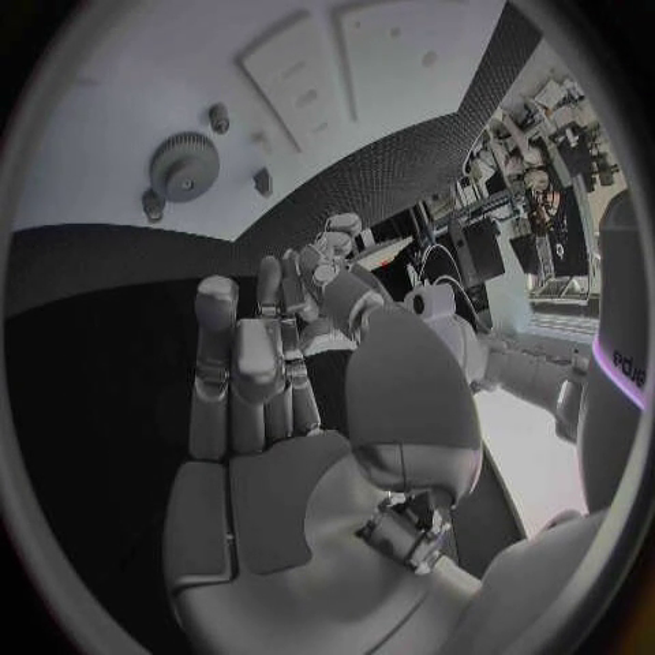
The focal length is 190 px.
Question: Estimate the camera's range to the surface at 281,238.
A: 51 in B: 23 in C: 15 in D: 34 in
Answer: C

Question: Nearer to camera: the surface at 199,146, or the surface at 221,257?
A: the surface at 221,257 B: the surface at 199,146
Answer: B

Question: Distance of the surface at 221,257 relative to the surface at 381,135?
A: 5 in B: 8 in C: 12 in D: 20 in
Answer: C

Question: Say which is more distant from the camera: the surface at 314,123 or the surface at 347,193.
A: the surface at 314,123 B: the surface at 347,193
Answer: B

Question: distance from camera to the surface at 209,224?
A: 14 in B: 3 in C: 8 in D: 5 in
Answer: C

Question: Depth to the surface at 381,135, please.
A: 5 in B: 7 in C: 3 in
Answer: B

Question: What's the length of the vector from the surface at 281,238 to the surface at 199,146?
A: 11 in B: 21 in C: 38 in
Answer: A

